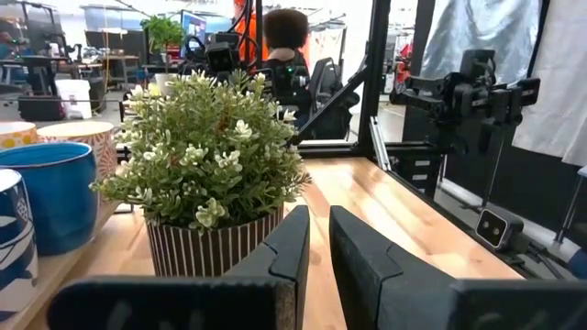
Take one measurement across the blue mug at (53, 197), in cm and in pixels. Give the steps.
Physical size: about 12.5 cm
Edges: (44, 144), (64, 252)
Size in pixels = sqrt((64 - 44)^2 + (252 - 144)^2) = 110 px
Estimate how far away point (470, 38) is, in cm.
197.8
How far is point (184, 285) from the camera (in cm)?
3.5
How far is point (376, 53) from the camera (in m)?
0.70
